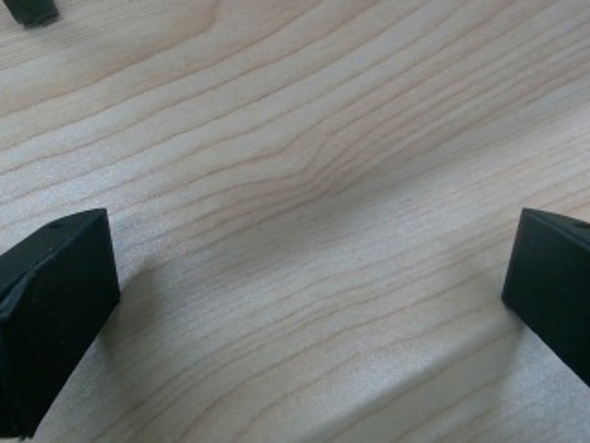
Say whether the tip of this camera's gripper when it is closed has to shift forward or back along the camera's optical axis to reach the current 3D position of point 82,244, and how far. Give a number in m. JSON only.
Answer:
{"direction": "back", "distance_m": 0.038}

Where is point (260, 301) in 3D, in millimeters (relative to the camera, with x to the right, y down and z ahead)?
(-10, 22, 110)

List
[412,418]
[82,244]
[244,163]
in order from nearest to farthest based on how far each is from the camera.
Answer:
[82,244], [412,418], [244,163]

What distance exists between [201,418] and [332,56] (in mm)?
128

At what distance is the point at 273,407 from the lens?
0.098m

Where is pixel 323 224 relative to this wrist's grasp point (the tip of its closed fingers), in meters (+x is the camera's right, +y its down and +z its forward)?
(0.004, -0.007, 0.007)

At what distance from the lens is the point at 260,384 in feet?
0.330

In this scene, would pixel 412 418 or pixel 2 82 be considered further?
pixel 2 82

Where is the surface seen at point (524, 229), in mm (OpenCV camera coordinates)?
(49, 2, 88)

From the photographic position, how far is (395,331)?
0.108 m

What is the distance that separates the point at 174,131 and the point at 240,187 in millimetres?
31

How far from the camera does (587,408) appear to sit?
0.335 ft

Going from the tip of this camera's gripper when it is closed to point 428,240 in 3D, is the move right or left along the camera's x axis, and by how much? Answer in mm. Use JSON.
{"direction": "right", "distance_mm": 35}

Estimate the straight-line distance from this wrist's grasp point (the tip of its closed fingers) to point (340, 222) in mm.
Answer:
14

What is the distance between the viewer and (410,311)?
0.111 meters

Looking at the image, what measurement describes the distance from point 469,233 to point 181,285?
85 millimetres

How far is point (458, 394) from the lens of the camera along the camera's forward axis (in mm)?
102

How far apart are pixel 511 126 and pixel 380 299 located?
0.079 metres

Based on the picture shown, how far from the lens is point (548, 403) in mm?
102

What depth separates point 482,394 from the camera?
4.03 inches

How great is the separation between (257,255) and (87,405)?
0.188ft

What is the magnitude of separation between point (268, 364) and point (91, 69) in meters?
0.121

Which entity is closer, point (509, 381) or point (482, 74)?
point (509, 381)

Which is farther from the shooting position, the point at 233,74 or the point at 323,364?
the point at 233,74

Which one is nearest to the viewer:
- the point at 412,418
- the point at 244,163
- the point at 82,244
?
the point at 82,244

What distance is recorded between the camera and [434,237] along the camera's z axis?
12.0 centimetres

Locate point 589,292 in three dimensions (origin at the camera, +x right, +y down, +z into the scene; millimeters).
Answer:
(52, 13, 73)
